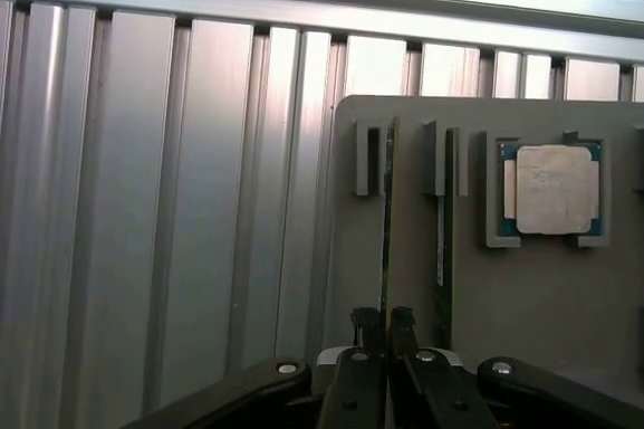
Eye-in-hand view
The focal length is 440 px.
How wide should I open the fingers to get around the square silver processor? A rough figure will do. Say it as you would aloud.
Forty-eight millimetres.
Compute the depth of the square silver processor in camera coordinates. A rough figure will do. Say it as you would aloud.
Two hundred fourteen millimetres.
